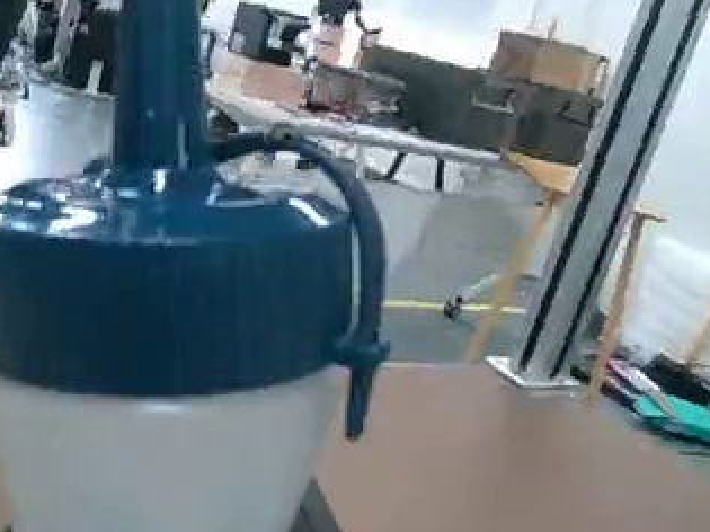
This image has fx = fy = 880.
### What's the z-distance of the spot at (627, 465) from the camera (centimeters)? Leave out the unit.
65.9

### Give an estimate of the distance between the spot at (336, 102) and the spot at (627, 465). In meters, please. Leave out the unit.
1.943

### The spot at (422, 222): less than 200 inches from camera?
yes

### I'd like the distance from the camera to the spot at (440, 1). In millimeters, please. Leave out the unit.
4971

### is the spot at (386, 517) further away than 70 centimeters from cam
no

